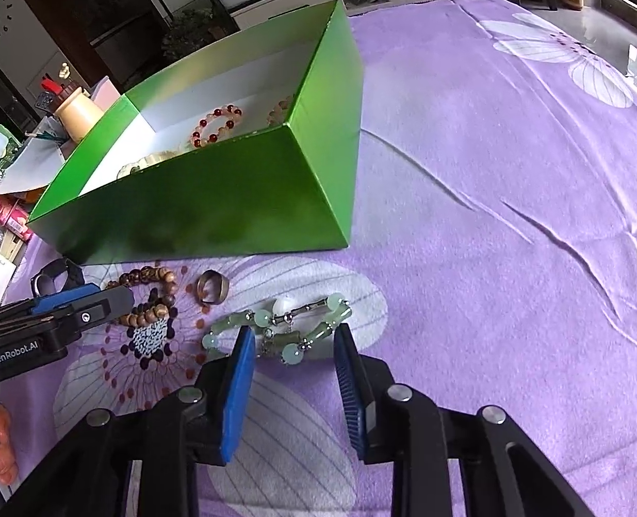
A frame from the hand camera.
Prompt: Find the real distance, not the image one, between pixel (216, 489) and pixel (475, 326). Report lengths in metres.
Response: 0.130 metres

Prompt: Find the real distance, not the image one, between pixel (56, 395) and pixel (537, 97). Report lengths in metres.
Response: 0.428 metres

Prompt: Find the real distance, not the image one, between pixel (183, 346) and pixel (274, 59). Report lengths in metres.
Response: 0.259 metres

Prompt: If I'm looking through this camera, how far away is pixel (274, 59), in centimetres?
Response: 25.6 centimetres

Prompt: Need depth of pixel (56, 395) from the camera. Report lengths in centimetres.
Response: 16.8 centimetres

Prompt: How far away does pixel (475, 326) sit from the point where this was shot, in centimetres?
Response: 11.4 centimetres

